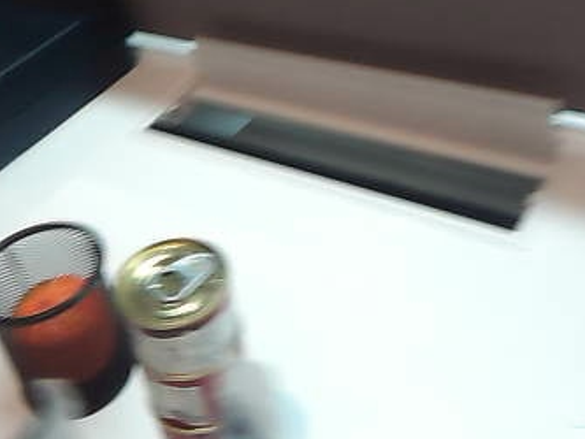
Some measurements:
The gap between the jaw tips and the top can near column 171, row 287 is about 0.275 m.
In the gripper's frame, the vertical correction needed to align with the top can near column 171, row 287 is 0.182 m down.
